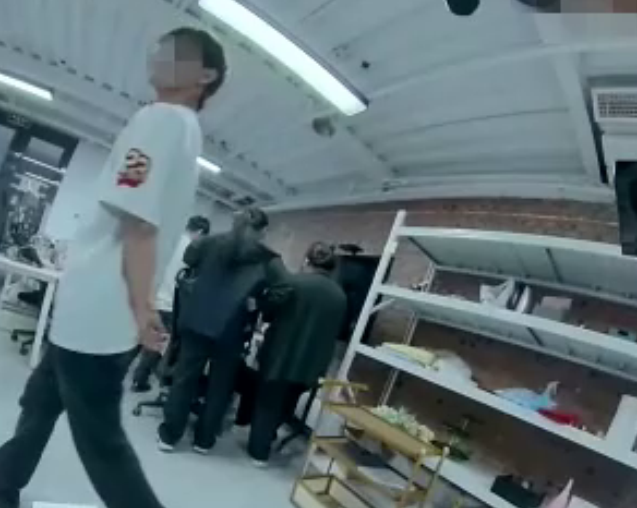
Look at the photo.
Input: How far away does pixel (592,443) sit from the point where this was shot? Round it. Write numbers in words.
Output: ninety-eight centimetres
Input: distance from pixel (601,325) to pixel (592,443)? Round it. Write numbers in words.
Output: ninety-four centimetres
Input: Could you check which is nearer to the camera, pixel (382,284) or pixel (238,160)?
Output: pixel (382,284)
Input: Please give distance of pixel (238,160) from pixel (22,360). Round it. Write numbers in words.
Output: three hundred sixty centimetres
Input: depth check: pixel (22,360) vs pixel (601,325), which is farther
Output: pixel (22,360)
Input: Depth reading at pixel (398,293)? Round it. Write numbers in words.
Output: two hundred nine centimetres
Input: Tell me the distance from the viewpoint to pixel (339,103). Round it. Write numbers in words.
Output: two hundred thirty-two centimetres
